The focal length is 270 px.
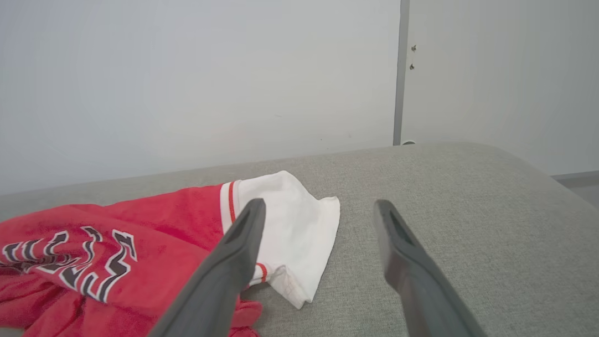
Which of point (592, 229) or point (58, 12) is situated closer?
point (592, 229)

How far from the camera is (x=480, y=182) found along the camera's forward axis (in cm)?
30.9

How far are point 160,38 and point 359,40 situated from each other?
34.1cm

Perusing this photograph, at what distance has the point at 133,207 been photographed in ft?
0.810

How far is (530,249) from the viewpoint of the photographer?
0.224 meters

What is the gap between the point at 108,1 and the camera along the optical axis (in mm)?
430

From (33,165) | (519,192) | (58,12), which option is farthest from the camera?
(33,165)

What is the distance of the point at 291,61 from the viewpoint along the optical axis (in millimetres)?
488

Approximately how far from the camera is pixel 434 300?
6.3cm

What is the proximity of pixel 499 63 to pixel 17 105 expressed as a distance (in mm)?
955

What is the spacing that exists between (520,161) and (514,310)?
249 millimetres

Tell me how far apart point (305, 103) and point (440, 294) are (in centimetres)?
49.0

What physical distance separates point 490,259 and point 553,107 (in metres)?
0.624

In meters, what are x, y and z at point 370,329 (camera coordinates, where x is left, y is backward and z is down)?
(-0.049, -0.187, 0.111)

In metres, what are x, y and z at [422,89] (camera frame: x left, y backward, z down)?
(-0.261, -0.562, -0.168)

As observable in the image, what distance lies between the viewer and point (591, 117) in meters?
0.610

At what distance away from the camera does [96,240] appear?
0.706ft

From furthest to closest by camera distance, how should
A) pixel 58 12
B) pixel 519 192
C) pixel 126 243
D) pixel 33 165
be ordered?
pixel 33 165
pixel 58 12
pixel 519 192
pixel 126 243

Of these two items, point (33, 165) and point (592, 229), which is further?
point (33, 165)

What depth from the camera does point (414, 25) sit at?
49.8 cm

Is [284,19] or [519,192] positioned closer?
[519,192]

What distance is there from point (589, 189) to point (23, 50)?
1.410m

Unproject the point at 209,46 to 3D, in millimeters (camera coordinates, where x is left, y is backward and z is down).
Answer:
(155, -471, -210)
